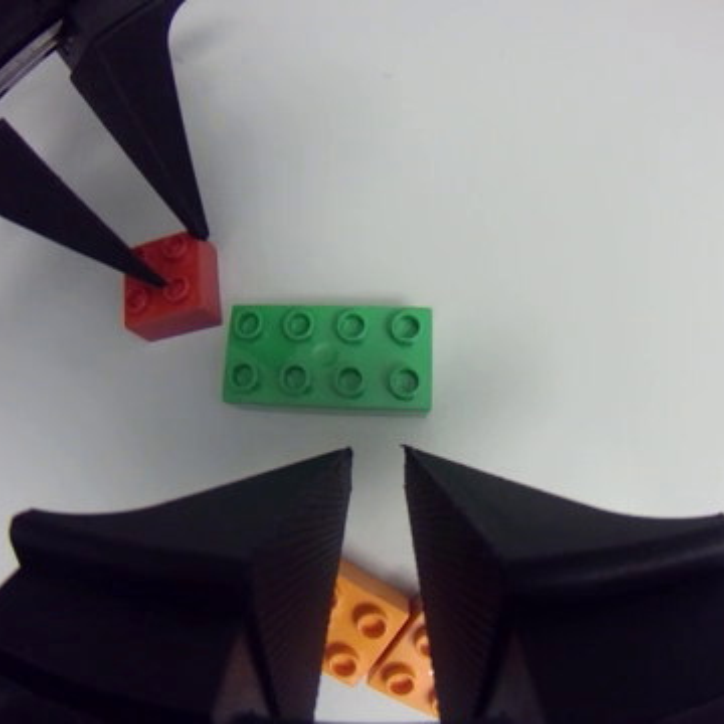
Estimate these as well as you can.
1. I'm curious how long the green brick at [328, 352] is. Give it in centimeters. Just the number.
6.3
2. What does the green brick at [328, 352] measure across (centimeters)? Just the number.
3.1
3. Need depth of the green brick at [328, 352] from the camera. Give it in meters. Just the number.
0.135
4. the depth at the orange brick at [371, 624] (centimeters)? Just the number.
11.5
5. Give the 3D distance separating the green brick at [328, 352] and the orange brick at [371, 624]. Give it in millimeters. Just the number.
83
